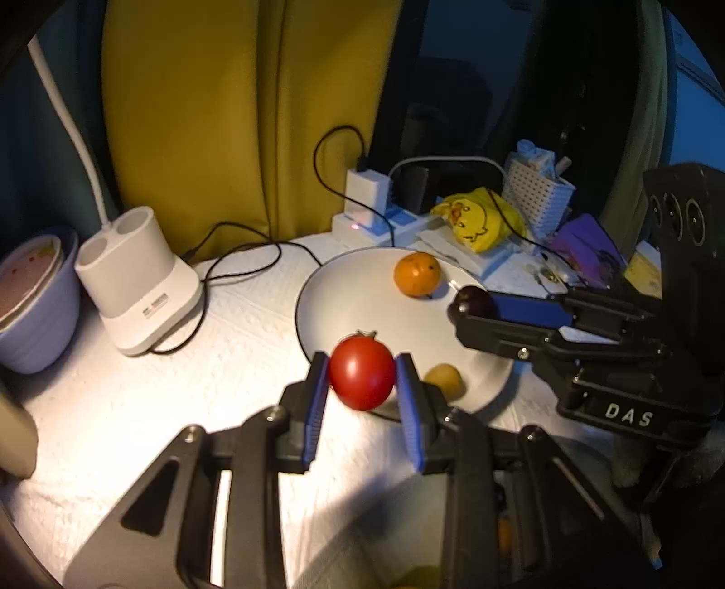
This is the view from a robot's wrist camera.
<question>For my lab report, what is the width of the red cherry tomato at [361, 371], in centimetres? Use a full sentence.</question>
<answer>Side to side, the width of the red cherry tomato at [361, 371] is about 2.8 centimetres.</answer>
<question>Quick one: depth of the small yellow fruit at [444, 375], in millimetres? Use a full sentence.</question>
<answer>The small yellow fruit at [444, 375] is at a depth of 172 millimetres.</answer>
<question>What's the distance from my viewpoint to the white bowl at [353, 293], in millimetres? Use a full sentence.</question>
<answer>The white bowl at [353, 293] has a depth from the camera of 246 millimetres.</answer>
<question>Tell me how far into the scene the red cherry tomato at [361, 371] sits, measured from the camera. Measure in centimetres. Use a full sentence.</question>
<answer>Seen from the camera, the red cherry tomato at [361, 371] lies at a depth of 10.6 centimetres.</answer>
